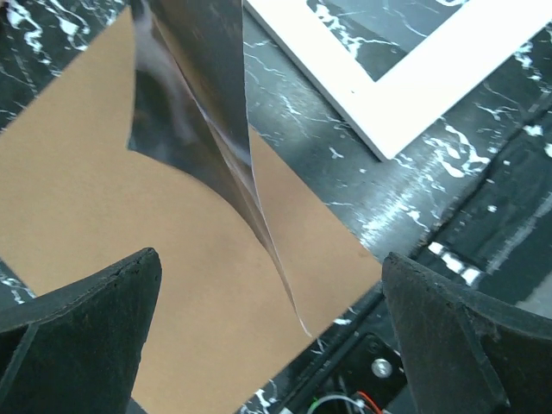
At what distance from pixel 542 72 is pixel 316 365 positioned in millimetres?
403

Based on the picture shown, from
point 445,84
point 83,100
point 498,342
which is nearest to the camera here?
point 498,342

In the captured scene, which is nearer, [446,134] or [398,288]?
[398,288]

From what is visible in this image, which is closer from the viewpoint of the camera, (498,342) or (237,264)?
(498,342)

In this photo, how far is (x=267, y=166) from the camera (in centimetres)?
40.6

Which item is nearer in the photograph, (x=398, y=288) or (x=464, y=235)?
(x=398, y=288)

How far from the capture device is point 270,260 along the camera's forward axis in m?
0.41

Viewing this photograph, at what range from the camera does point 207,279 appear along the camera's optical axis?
16.17 inches

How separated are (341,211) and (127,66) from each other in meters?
0.28

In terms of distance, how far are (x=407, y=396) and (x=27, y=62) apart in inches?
22.12

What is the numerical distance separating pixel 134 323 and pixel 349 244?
31.1 centimetres

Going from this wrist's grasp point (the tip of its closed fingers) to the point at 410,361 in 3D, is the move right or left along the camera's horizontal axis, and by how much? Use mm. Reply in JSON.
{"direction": "right", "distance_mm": 46}

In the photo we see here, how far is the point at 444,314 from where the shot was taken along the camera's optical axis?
0.09 meters

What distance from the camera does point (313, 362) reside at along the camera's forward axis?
412 mm

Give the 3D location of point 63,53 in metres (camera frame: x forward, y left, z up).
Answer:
(0.410, 0.235, 0.169)

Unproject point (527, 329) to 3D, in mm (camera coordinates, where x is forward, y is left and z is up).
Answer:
(71, -49, -24)

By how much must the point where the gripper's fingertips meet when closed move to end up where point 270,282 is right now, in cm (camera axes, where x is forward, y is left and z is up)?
(26.0, 0.4, -6.4)

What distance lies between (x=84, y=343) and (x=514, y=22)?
0.47 m

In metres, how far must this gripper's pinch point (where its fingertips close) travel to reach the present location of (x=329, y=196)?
0.27

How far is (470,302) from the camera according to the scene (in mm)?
90

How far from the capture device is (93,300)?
0.10 metres

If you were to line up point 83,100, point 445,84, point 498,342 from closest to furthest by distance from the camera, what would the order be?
point 498,342 → point 445,84 → point 83,100

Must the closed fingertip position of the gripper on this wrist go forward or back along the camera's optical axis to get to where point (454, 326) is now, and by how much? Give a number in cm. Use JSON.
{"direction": "back", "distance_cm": 6.1}

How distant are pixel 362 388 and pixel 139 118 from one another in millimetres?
388

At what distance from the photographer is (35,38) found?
0.41 m

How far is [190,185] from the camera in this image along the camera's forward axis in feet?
1.34

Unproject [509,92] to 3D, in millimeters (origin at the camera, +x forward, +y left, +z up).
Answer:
(400, -253, 124)
